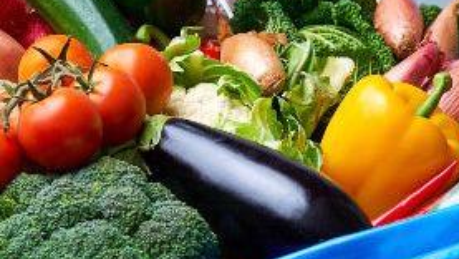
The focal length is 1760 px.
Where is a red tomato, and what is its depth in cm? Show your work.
Position in the image: (60, 130)
Edge pixels: (17, 135), (101, 123)
Size in pixels = sqrt((101 - 17)^2 + (135 - 123)^2) = 85 px
Real size: about 6.1 cm
Depth = focal length * real size / size in pixels = 1760 * 6.1 / 85 = 126.3 cm
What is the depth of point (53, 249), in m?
1.218
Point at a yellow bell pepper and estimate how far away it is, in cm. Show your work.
Position in the image: (390, 141)
Edge pixels: (328, 176), (449, 87)
Size in pixels = sqrt((449 - 328)^2 + (176 - 87)^2) = 150 px
Real size: about 11.9 cm
Depth = focal length * real size / size in pixels = 1760 * 11.9 / 150 = 139.6 cm
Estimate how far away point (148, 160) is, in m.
1.323
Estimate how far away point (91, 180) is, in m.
1.260
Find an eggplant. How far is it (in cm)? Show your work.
Position in the image: (251, 191)
Edge pixels: (141, 146), (365, 229)
Size in pixels = sqrt((365 - 141)^2 + (229 - 146)^2) = 239 px
Real size: about 17.5 cm
Depth = focal length * real size / size in pixels = 1760 * 17.5 / 239 = 128.9 cm
